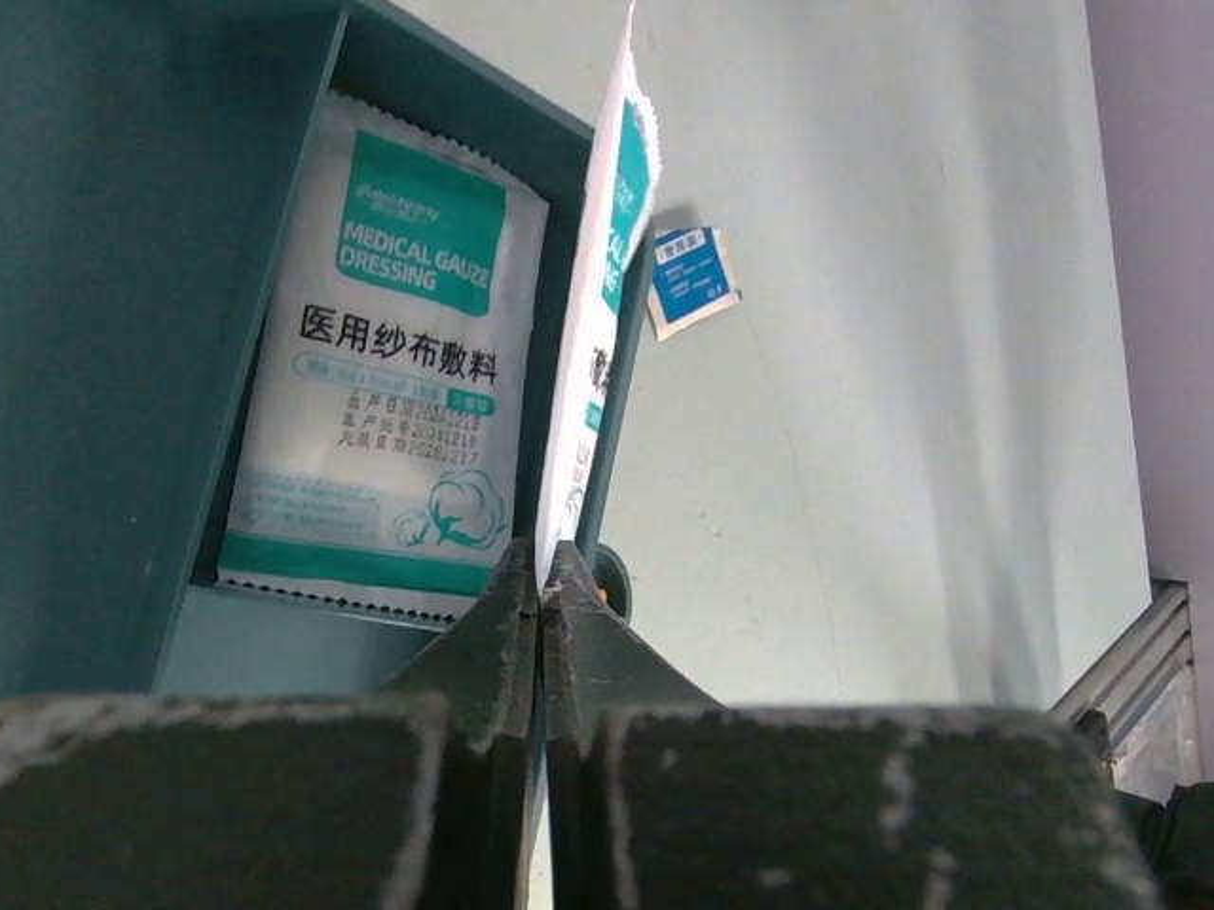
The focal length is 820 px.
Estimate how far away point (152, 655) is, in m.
0.127
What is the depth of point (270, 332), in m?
0.154
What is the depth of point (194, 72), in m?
0.148
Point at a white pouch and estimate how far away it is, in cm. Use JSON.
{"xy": [370, 516], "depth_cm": 16.5}
